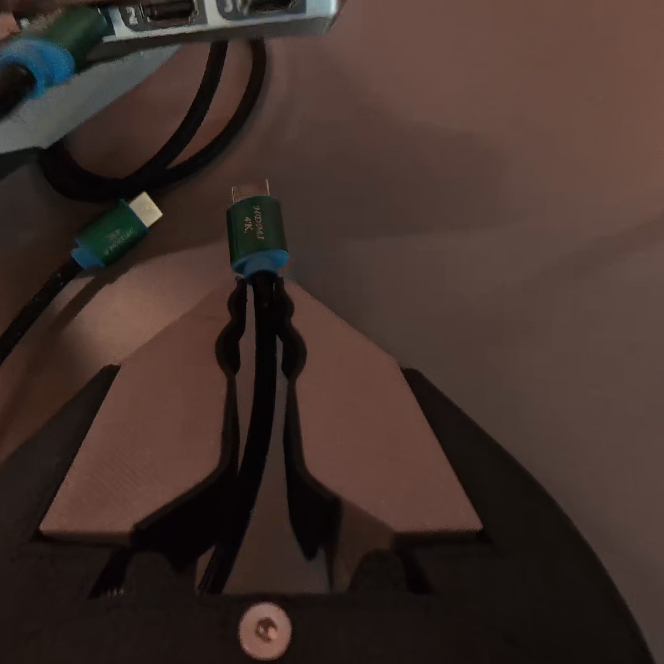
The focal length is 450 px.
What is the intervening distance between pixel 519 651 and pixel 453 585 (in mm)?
10

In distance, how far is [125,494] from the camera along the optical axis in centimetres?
6.5

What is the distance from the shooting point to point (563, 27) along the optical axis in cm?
20.4

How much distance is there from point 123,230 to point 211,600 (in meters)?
0.171

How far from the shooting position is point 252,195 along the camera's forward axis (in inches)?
5.92

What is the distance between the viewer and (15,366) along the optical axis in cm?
18.1

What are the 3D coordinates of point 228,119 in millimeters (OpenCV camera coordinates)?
(-50, -98, 199)

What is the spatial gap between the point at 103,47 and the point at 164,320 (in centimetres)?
10.1

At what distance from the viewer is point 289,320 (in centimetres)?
11.1

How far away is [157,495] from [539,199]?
0.176m

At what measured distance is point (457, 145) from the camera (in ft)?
0.636

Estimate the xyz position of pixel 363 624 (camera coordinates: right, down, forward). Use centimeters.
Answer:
(0.3, 3.3, 5.2)

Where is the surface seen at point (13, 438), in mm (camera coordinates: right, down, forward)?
(-138, 46, 173)

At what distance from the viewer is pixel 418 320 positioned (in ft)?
0.578

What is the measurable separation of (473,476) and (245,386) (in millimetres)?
112

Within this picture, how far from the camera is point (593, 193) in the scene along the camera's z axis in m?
0.184

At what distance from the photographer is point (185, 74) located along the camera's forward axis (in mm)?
216
